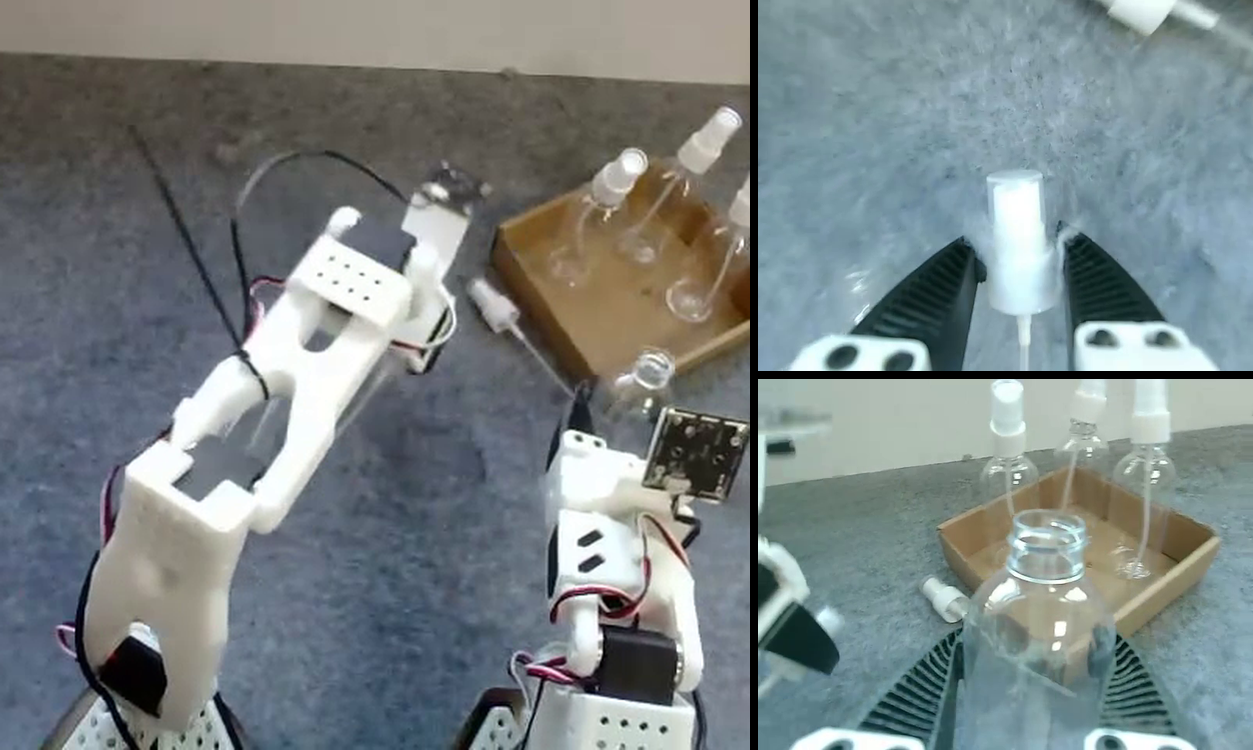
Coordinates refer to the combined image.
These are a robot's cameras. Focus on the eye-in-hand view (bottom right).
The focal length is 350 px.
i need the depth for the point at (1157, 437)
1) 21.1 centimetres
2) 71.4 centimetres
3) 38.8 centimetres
1
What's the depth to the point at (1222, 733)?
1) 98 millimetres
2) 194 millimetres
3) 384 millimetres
2
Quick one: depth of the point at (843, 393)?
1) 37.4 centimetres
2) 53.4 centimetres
1
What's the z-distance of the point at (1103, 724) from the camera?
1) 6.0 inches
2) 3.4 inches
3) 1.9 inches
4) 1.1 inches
2
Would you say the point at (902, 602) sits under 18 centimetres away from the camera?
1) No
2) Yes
1
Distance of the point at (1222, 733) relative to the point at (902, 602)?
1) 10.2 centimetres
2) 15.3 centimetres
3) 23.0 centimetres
3
